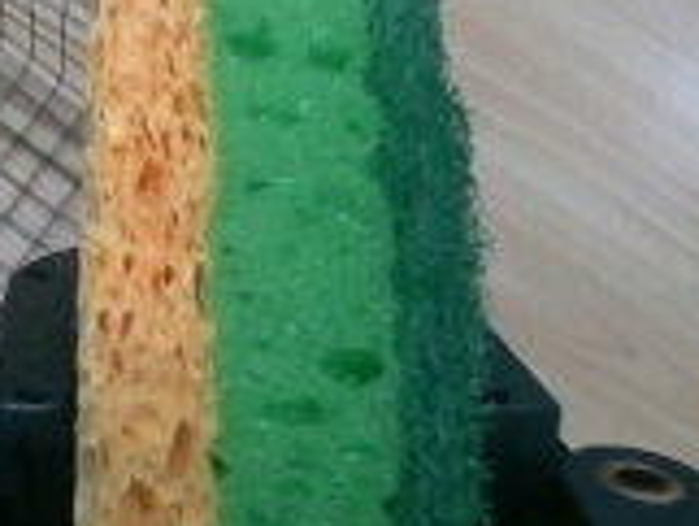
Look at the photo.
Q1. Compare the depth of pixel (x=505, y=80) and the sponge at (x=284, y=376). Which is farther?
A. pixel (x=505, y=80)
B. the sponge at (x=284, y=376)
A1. A

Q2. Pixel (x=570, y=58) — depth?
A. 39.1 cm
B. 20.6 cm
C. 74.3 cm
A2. A

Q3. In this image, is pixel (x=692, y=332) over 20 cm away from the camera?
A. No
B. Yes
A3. B

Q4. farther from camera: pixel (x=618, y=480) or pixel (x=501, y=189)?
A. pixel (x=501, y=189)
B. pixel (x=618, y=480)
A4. A

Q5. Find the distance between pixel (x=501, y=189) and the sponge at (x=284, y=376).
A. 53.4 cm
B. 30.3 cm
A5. B

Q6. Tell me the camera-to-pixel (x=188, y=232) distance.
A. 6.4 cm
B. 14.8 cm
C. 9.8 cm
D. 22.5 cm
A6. A

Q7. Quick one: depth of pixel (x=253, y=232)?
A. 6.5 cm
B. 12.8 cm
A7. A

